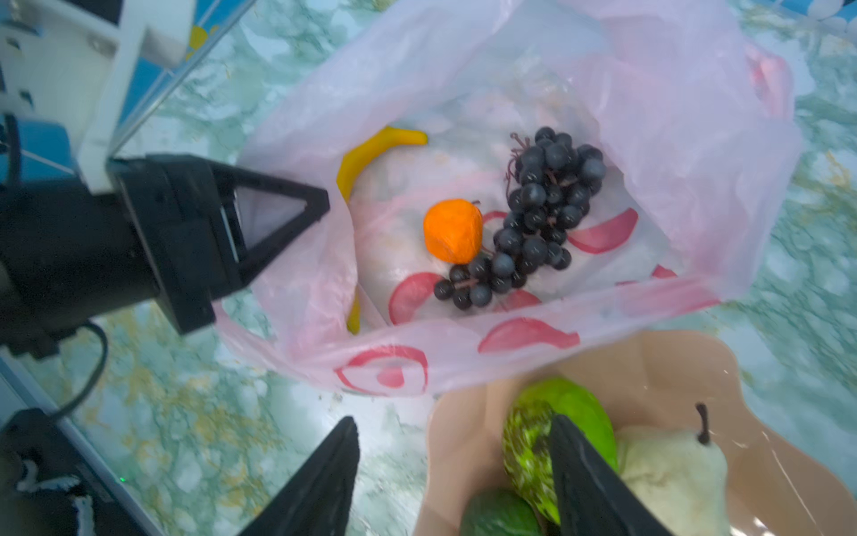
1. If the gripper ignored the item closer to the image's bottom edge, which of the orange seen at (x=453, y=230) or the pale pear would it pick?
the orange
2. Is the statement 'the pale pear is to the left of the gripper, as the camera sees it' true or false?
false
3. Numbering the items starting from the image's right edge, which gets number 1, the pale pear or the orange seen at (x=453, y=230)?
the pale pear
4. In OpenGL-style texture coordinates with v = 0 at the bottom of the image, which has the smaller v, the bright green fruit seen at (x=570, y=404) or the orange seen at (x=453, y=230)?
the bright green fruit
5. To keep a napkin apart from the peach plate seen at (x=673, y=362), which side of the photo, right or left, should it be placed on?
left
